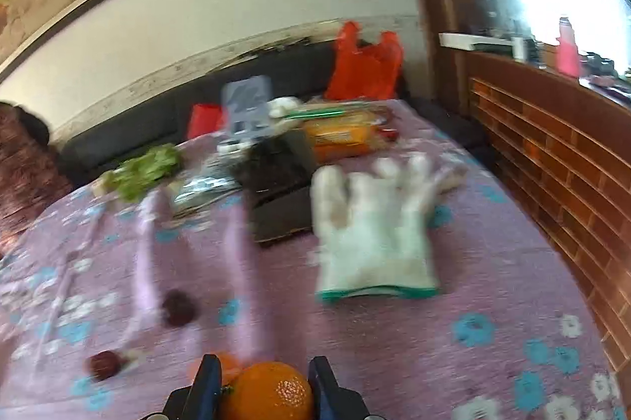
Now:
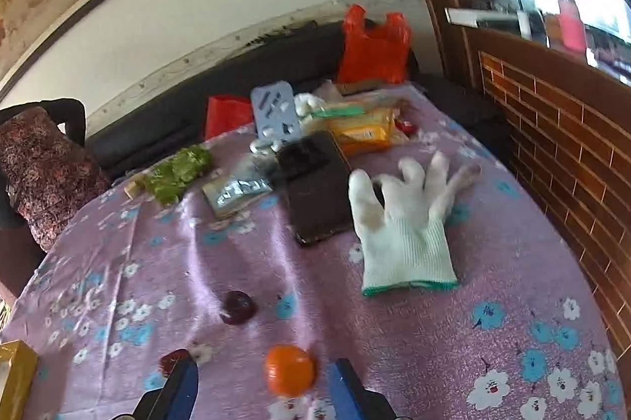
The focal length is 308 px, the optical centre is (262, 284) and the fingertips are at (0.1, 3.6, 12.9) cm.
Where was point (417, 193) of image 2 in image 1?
[391, 191]
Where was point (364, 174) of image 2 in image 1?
[332, 170]
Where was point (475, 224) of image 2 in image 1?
[457, 229]
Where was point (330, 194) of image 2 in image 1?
[296, 194]
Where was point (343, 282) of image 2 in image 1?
[298, 287]
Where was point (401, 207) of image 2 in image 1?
[371, 205]
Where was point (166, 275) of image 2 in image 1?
[113, 272]
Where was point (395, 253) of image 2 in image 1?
[361, 254]
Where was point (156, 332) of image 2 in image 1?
[93, 331]
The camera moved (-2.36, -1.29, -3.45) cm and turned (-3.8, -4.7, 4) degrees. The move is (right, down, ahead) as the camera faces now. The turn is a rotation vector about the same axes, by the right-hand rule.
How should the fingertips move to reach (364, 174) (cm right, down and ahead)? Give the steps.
In image 1: (332, 170)
Lens distortion: significant, but it mostly cancels in the depth
Without the rotation = (332, 170) rotated by (3.8, 4.7, -4) degrees = (352, 138)
Shift in y = 138 - 174 = -36 px
Pixels from centre = 138 - 284 = -146 px
Depth = (focal length × move down - pixels from centre × move ahead) / shift = (308 × (-1.29) - (-146) × (-3.45)) / (-36) = (-397.32 - 503.7) / (-36) = -901.02 / (-36) = 25.0 cm
Right of the camera ≈ 9.1 cm
Down from the camera ≈ -9.7 cm
Offset = (right, down, depth) - fingertips = (9.1, -9.7, 25.0) - (0.1, 3.6, 12.9) = (9.0, -13.3, 12.1) cm
Would the fingertips close on that exact spot? no
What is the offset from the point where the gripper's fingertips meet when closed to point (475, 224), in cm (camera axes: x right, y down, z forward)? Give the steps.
In image 1: (457, 229)
Lens distortion: significant, but it mostly cancels in the depth
Without the rotation = (457, 229) rotated by (3.8, 4.7, -4) degrees = (493, 188)
Shift in y = 188 - 224 = -36 px
Pixels from centre = 188 - 284 = -96 px
Depth = (focal length × move down - pixels from centre × move ahead) / shift = (308 × (-1.29) - (-96) × (-3.45)) / (-36) = (-397.32 - 331.2) / (-36) = -728.52 / (-36) = 20.2 cm
Right of the camera ≈ 17.2 cm
Down from the camera ≈ -4.8 cm
Offset = (right, down, depth) - fingertips = (17.2, -4.8, 20.2) - (0.1, 3.6, 12.9) = (17.1, -8.4, 7.3) cm
Would the fingertips close on that exact spot? no
